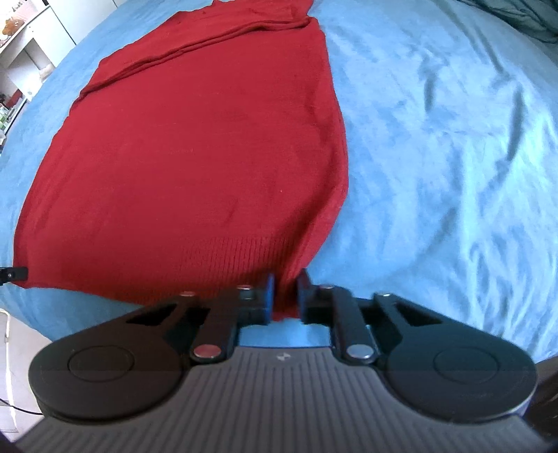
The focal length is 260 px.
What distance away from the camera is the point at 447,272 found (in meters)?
0.134

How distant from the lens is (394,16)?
0.936 feet

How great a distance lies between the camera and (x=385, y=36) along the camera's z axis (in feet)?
0.837

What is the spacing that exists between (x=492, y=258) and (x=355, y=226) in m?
0.101

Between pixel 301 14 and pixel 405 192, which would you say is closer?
pixel 405 192

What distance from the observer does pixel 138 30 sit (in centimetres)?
45.6

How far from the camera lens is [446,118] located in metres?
0.182

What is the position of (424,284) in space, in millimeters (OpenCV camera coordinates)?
(83, 36, 134)

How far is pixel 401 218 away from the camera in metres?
0.153

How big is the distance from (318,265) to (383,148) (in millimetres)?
101

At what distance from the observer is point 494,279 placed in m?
0.125

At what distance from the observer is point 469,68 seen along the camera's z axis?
0.213 metres

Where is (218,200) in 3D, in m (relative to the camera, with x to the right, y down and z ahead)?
(-0.043, -0.015, 0.167)

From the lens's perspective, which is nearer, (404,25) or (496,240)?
(496,240)

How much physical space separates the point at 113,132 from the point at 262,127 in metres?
0.171

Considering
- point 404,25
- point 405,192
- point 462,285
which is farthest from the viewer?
point 404,25

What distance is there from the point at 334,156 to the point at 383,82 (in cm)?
11.8

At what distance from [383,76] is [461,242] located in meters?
0.176

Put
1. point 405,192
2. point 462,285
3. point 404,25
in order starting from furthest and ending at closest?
point 404,25
point 405,192
point 462,285

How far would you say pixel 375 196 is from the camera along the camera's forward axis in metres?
0.161

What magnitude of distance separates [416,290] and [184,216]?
154mm

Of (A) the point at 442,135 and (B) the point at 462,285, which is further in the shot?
(A) the point at 442,135

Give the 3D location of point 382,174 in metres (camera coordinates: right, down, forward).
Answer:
(0.068, -0.034, 0.168)
